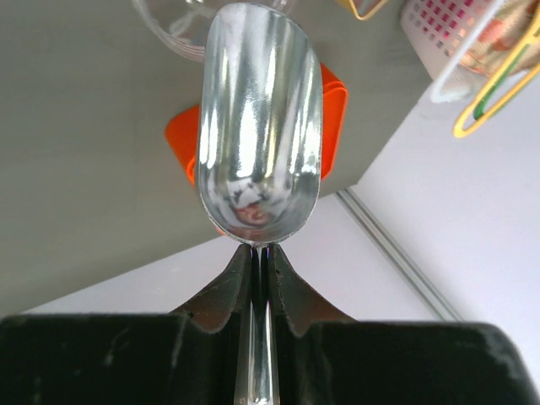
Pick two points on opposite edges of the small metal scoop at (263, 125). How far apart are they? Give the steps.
Physical size: about 5.3 cm
Edge pixels: (199, 120), (322, 130)
Size in the image = sqrt((322 - 199)^2 + (130 - 120)^2) = 123 px
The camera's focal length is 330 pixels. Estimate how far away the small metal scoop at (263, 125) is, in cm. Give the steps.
Depth = focal length * physical size / size in the image = 330 * 5.3 / 123 = 14.2 cm
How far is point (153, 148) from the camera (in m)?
0.336
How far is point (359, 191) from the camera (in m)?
0.797
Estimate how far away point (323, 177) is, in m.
0.490
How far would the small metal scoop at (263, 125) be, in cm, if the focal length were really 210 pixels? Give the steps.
Depth = focal length * physical size / size in the image = 210 * 5.3 / 123 = 9.0 cm
